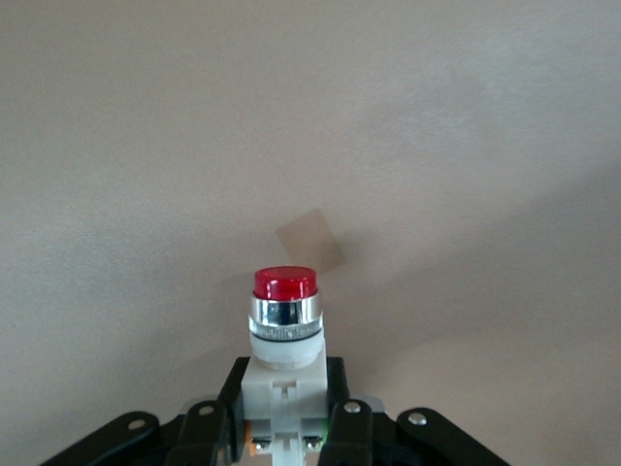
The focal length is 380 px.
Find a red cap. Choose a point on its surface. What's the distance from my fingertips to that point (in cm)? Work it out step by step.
Where the fingertips would meet: at (289, 379), depth: about 16.4 cm
Red cap: at (285, 282), depth: about 13.5 cm
Forward = object depth - fingertip depth = 13.5 - 16.4 = -2.9 cm
Right of the fingertips: about 0.0 cm
Down from the fingertips: about -4.6 cm
Distance = sqrt(forward^2 + right^2 + down^2) = sqrt((-2.9)^2 + 0.0^2 + (-4.6)^2) = 5.4 cm
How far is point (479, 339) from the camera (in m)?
0.187
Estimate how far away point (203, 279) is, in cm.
18.2
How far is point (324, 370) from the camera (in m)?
0.139
